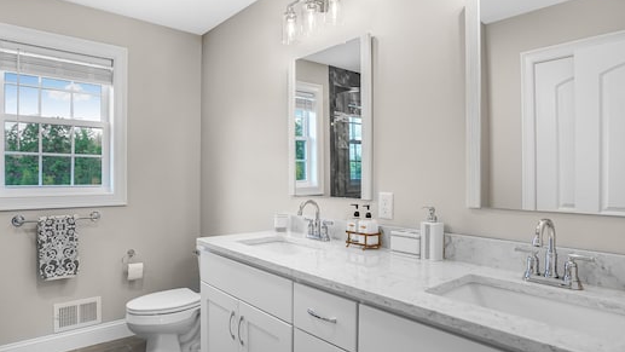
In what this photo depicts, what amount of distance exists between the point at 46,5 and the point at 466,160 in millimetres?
2939

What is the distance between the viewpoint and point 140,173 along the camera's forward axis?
3.15 metres

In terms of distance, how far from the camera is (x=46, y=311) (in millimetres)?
2705

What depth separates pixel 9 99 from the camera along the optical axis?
8.70ft

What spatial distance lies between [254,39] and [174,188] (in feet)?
4.61

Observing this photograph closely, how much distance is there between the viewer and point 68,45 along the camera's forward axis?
9.27 ft

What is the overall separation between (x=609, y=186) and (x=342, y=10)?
151 centimetres

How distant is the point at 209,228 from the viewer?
133 inches

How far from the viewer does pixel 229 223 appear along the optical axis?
10.3 feet

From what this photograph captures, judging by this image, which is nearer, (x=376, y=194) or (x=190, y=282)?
(x=376, y=194)

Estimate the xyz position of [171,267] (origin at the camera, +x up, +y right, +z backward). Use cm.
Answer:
(-78, -120, -331)

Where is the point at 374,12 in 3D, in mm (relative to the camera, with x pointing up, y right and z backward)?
(822, 307, -2062)

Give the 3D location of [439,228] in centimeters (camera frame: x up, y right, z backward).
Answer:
(-22, 52, -169)

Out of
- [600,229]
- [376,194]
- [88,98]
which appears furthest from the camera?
[88,98]

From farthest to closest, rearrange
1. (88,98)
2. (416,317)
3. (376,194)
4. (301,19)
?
1. (88,98)
2. (301,19)
3. (376,194)
4. (416,317)

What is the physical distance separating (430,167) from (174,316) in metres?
1.83

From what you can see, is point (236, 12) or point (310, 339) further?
point (236, 12)

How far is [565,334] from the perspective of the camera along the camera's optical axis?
91 cm

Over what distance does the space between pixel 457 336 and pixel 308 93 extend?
67.4 inches

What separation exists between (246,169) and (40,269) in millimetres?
1561

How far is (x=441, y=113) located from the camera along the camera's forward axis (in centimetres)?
177

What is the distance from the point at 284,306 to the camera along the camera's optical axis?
1.58 meters

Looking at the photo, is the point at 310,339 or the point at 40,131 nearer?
the point at 310,339
